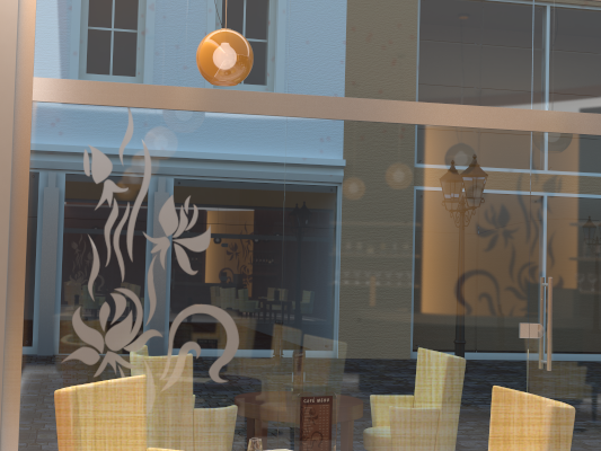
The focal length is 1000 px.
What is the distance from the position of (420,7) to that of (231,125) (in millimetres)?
1459

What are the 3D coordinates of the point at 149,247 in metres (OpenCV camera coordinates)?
(-0.91, 0.13, 5.98)

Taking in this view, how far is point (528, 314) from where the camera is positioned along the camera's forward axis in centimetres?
652

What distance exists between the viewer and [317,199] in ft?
20.5

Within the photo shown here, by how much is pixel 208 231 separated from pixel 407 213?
128 cm

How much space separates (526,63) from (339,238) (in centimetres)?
171

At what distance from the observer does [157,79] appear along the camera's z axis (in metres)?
6.04

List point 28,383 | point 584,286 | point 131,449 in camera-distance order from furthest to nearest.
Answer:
point 584,286, point 28,383, point 131,449

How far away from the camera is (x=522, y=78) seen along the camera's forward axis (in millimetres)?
6583

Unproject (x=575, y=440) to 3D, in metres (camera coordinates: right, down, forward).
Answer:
(1.79, 1.40, 6.56)

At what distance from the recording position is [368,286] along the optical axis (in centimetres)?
629

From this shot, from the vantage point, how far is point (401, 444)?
6.29 m

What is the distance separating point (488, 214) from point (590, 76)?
3.87ft

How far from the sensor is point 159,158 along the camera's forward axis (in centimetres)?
602

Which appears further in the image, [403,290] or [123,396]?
[403,290]

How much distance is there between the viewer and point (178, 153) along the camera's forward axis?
6.05 meters

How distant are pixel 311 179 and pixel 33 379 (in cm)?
206

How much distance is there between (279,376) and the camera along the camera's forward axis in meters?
6.13

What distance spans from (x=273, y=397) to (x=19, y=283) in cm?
167

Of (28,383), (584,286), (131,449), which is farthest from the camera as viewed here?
(584,286)

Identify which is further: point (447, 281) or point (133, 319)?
point (447, 281)

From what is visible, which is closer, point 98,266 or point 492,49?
point 98,266

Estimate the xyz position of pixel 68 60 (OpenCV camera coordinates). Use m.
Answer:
(-1.39, -0.98, 5.92)
